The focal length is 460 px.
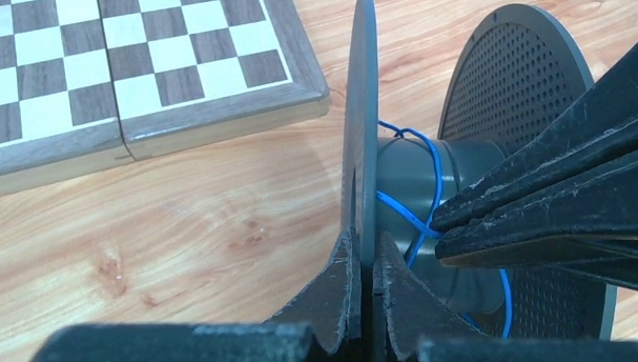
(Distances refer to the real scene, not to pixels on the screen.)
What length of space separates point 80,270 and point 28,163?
75 mm

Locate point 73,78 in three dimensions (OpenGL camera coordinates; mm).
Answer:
(-169, 71, -337)

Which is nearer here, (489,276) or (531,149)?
(531,149)

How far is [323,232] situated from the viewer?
0.313 m

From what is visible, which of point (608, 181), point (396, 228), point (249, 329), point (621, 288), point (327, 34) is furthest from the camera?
point (327, 34)

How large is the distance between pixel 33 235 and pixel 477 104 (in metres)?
0.286

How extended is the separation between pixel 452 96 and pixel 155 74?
0.701 feet

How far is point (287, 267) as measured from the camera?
0.992ft

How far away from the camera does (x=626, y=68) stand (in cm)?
7.2

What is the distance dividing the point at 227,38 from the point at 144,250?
16.7 centimetres

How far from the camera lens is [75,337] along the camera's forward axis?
0.037 meters

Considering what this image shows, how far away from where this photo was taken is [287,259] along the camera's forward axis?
0.305 metres

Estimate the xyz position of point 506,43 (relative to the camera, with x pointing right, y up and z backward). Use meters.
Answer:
(0.079, 0.058, -0.184)

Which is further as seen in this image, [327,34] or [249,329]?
[327,34]

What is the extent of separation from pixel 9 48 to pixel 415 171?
32.0cm

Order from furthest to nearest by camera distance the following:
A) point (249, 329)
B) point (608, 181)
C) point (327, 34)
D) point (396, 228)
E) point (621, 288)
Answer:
point (327, 34), point (621, 288), point (396, 228), point (608, 181), point (249, 329)

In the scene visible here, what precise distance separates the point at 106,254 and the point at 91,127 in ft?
0.275

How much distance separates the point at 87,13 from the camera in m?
0.364

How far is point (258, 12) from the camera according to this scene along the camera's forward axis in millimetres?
370

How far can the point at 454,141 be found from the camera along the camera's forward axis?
187mm

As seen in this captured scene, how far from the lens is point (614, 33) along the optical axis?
1.330ft

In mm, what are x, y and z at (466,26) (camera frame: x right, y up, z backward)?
(135, 141, -404)

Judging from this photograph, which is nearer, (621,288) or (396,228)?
(396,228)
